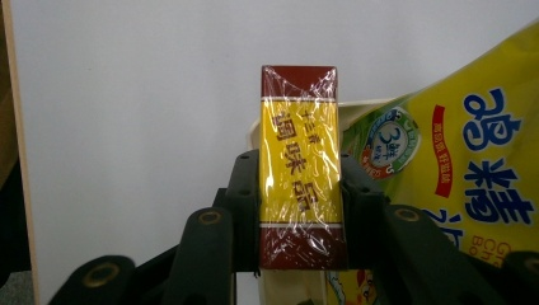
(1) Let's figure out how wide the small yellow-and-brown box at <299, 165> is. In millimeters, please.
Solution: Just about 25 millimeters.
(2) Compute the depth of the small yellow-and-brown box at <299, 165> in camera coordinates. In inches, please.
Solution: That's 3.4 inches.
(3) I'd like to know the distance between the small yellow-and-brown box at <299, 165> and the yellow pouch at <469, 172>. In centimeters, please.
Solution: Close to 5.3 centimeters.
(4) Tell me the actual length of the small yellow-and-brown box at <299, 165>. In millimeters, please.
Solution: Somewhere around 63 millimeters.
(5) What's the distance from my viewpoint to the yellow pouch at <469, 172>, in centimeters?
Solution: Somewhere near 8.5 centimeters.
